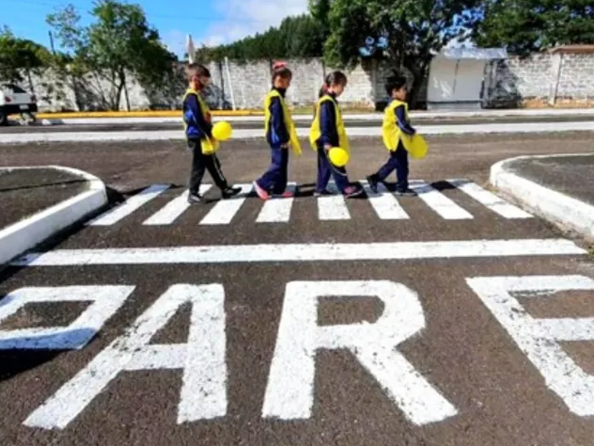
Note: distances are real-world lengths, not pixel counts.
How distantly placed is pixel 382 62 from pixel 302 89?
15.4ft

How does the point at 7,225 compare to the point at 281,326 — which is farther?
the point at 7,225

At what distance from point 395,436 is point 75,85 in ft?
94.2

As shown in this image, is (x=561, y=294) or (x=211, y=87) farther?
(x=211, y=87)

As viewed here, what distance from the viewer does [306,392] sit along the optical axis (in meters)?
2.37

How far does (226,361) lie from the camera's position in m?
2.65

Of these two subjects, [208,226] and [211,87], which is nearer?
[208,226]

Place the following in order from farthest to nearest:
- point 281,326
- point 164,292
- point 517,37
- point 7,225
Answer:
point 517,37 > point 7,225 > point 164,292 > point 281,326

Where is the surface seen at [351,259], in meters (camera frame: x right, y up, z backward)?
(0.50, -0.33, -4.15)

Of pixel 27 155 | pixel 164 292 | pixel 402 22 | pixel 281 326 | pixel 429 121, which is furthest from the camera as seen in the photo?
pixel 402 22

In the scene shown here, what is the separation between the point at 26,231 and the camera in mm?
4618

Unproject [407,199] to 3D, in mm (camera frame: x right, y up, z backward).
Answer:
(1529, 334, -6349)

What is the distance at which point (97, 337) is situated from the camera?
2.95 m

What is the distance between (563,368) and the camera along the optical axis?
2.50m

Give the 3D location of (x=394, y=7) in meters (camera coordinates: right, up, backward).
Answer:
(4.65, 10.29, -21.85)

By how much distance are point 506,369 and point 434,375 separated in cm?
40

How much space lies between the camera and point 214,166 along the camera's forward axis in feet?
21.0

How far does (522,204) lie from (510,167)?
4.99 feet

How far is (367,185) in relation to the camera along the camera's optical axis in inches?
291

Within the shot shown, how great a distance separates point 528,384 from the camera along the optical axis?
2386 mm

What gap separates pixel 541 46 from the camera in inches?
1414

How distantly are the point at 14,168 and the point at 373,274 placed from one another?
7294mm

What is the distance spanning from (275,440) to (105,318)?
169 centimetres
